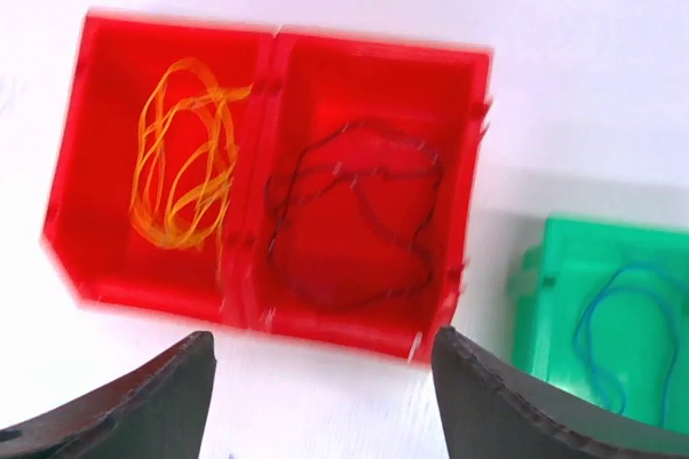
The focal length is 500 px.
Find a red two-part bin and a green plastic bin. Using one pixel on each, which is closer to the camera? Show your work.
Red two-part bin: pixel (331, 262), depth ≈ 34.4 cm
Green plastic bin: pixel (678, 361), depth ≈ 30.6 cm
Depths: 30.6 < 34.4
Answer: green plastic bin
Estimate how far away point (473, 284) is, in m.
0.335
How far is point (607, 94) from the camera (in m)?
0.331
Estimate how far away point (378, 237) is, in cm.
34.1
